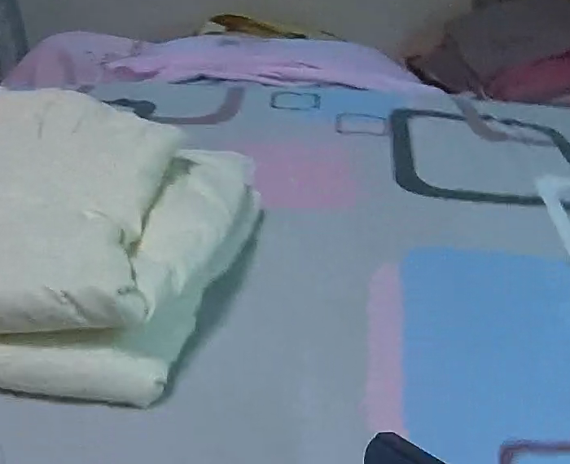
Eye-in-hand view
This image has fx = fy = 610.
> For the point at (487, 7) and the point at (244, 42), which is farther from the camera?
The point at (487, 7)
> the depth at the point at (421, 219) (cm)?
Roughly 47.0 cm
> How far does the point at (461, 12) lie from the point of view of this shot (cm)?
Roughly 202.4 cm
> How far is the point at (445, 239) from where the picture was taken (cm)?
Roughly 44.5 cm
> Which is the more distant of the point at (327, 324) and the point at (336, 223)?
The point at (336, 223)
